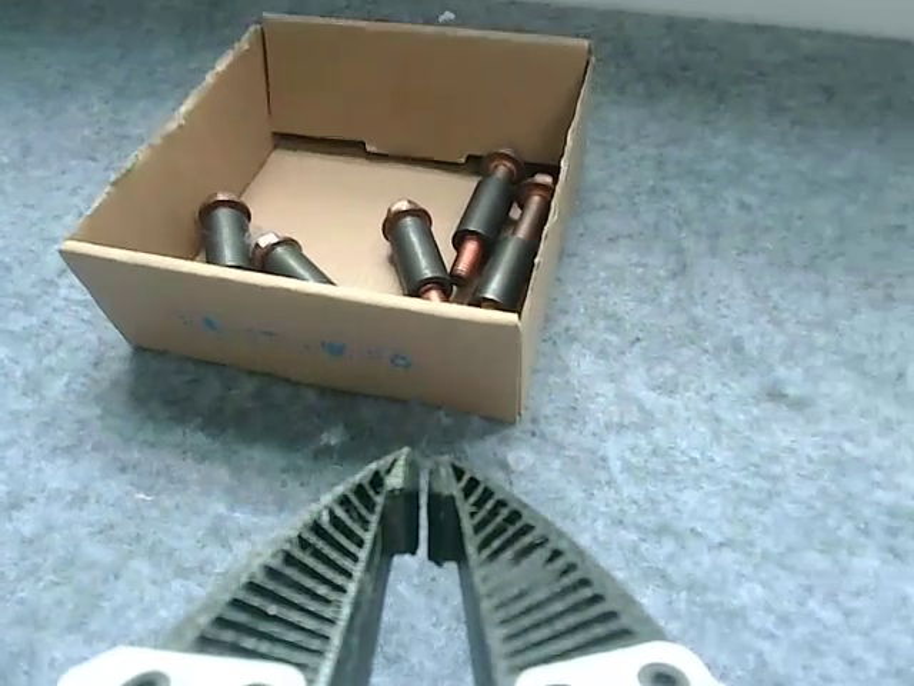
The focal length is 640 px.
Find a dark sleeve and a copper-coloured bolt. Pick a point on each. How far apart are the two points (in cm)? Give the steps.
Dark sleeve: pixel (422, 263), depth: about 24.1 cm
Copper-coloured bolt: pixel (403, 217), depth: about 25.6 cm
Offset in the image plane: about 2.2 cm
Depth offset = 25.6 - 24.1 = 1.5 cm
Total distance = sqrt(offset in the image plane^2 + depth offset^2) = sqrt(2.2^2 + 1.5^2) = 2.7 cm
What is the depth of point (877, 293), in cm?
24.6
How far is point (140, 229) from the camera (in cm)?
23.6
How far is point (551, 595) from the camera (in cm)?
8.8
